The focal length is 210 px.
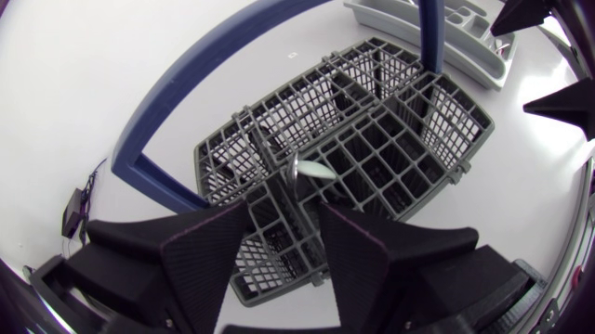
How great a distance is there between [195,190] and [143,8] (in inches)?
19.90

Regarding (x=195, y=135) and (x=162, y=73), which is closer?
(x=195, y=135)

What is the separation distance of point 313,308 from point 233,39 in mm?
246

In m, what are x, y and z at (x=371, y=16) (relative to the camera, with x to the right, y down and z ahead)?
(0.165, -0.270, 0.335)

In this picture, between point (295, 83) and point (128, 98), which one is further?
point (128, 98)

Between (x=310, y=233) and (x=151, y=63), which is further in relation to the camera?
(x=151, y=63)

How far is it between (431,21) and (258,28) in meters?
0.127

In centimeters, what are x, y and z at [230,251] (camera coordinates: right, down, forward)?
(-2.6, 4.5, 8.4)

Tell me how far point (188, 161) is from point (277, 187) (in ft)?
0.942

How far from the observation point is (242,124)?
0.180 m

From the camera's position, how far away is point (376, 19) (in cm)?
33.6

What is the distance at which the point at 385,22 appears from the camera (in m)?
0.320

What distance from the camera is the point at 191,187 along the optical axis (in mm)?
329

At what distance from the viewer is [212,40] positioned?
6.2cm

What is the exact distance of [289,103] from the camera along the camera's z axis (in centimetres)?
17.0

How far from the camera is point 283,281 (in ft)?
0.345

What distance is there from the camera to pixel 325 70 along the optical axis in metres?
0.178
